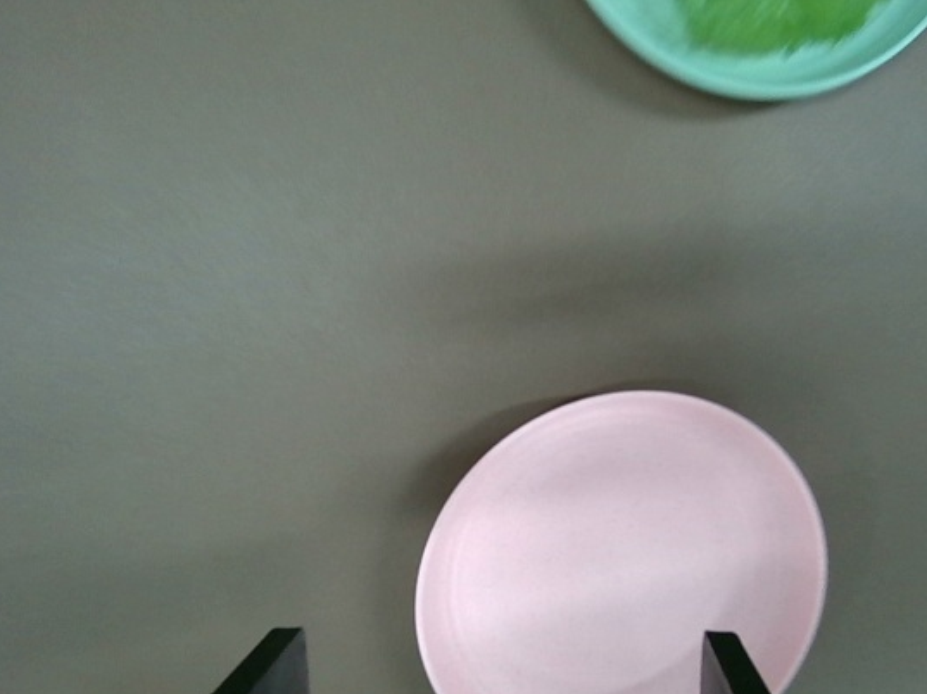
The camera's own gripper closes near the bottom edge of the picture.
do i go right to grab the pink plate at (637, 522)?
yes
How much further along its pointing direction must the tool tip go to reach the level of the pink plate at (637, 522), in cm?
17.0 cm
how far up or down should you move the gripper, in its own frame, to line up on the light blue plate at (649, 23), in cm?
up: 21.5 cm
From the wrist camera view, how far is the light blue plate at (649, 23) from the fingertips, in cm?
25.6 cm
